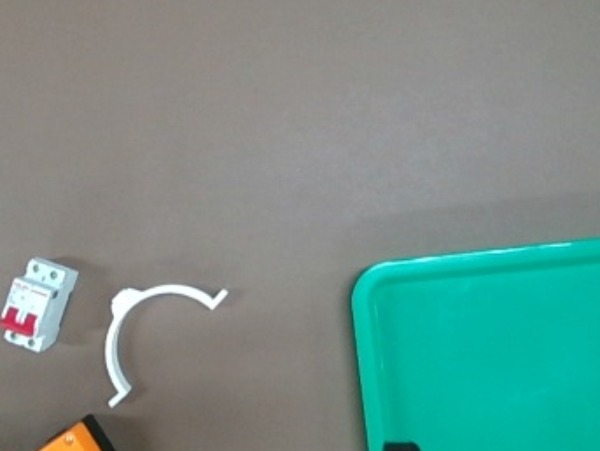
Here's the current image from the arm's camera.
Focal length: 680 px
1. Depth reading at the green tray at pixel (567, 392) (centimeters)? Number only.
63.7
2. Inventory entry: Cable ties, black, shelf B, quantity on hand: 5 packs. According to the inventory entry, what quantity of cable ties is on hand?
5 packs
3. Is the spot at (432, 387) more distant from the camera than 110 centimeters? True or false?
false
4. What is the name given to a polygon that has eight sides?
An octagon
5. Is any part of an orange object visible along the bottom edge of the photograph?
Yes, part of an orange object is visible along the bottom edge.
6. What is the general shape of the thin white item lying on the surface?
A curved, open arc
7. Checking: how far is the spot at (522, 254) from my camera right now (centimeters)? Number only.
62.0
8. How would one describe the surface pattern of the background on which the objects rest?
The background surface is plain and largely uniform, without any bold pattern.
